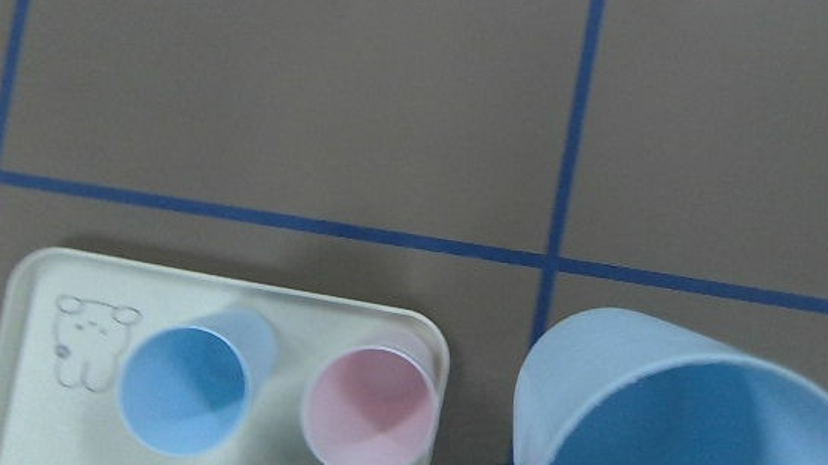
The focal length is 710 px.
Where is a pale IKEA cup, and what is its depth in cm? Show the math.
Pixel: (192, 382)
Edge pixels: (181, 325), (220, 442)
Apparent span = sqrt((220 - 181)^2 + (442 - 325)^2) = 123 px
Real span ≈ 7.5 cm
Depth = focal length * real span / apparent span = 710 * 7.5 / 123 = 43.3 cm
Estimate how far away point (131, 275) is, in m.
0.49
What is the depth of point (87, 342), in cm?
48.9
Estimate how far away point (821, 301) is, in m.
0.48
